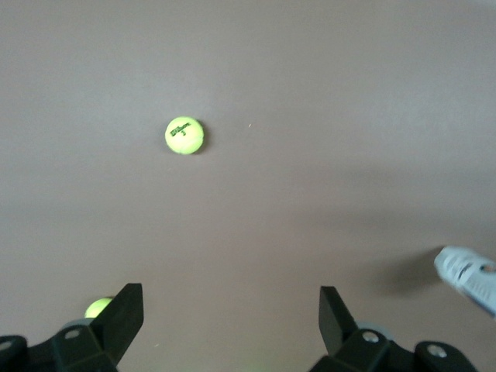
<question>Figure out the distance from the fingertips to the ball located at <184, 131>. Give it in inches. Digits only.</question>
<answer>16.5</answer>
